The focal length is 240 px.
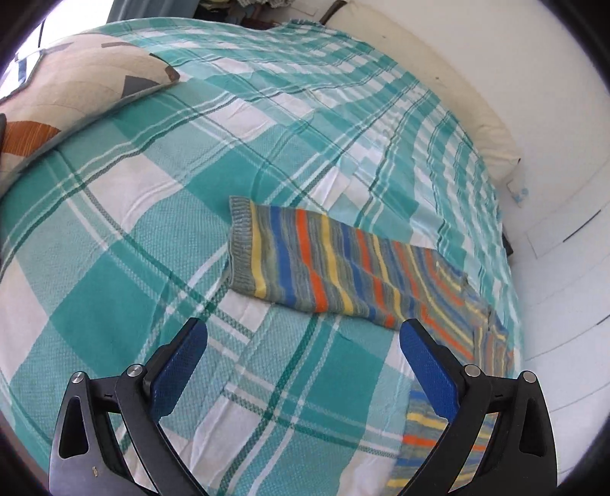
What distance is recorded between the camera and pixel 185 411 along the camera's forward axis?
0.116 metres

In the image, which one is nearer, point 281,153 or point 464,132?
point 281,153

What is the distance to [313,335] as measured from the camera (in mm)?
191

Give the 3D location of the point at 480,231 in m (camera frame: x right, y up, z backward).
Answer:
(0.699, 0.076, -0.717)

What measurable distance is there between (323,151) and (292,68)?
0.466 m

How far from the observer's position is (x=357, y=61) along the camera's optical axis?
0.939 metres

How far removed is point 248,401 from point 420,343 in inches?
5.00

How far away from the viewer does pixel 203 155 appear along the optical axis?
223mm

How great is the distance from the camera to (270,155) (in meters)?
0.269

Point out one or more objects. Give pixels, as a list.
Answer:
- patterned cushion (73, 88)

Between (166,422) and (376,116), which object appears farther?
(376,116)

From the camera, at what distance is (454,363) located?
63mm

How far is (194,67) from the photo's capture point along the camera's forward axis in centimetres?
30.0

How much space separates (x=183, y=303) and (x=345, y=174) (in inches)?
10.77

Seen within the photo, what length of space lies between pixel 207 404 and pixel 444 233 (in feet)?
1.555

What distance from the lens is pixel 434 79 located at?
0.988 metres

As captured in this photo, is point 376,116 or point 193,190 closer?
point 193,190

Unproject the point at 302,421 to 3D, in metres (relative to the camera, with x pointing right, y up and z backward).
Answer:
(0.001, -0.134, -0.149)
